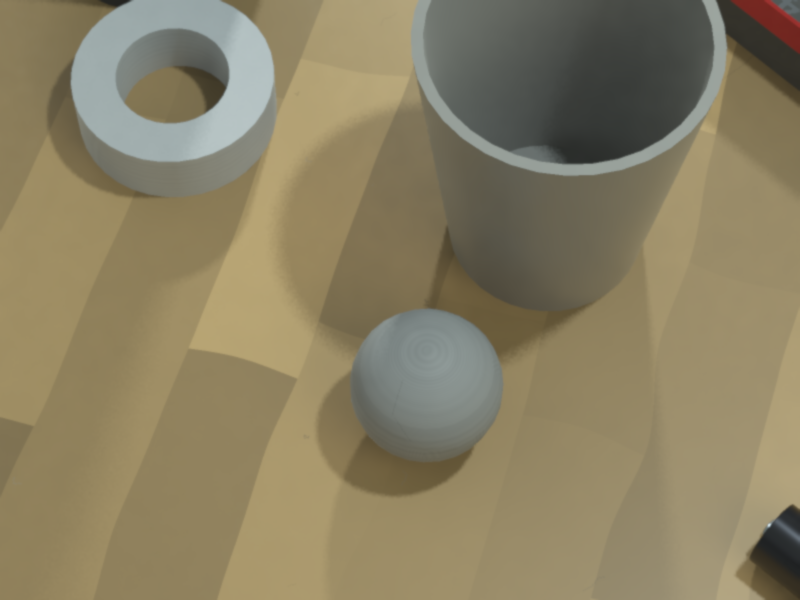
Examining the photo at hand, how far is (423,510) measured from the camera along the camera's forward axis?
1.916 feet

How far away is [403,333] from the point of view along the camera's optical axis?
566 mm

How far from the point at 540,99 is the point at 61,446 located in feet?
0.529

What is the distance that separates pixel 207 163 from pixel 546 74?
9.6 centimetres

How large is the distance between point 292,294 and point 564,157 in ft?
0.285

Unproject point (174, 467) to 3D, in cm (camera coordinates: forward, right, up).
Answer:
(58.9, -6.0, -4.4)

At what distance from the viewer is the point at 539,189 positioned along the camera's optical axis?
53.5cm

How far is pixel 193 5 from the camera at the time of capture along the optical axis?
25.03 inches

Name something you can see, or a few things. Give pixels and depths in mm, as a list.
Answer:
- cup (565, 114): 620 mm

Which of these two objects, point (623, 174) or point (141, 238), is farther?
point (141, 238)

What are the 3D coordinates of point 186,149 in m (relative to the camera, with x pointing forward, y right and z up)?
(0.613, -0.059, 0.041)

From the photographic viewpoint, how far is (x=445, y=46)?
0.570 meters

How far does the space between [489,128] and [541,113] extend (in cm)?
1.6

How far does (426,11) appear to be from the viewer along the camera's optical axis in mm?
548

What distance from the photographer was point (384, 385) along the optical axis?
1.844ft

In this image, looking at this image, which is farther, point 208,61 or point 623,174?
point 208,61

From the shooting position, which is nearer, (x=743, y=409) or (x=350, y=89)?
(x=743, y=409)

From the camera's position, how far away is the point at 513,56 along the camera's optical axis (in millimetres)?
598
